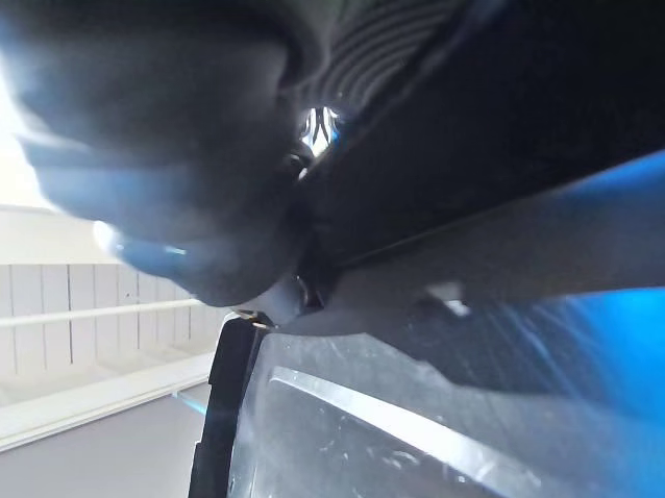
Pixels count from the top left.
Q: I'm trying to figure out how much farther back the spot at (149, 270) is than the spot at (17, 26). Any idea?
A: 3.0 centimetres
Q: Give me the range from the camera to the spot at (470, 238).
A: 6.6 centimetres
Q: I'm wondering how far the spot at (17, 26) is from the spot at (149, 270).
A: 5.0 centimetres
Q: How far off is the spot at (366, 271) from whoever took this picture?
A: 7.9 centimetres
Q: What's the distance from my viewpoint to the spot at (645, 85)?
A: 5.1 centimetres
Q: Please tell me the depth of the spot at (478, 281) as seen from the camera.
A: 6.4 centimetres
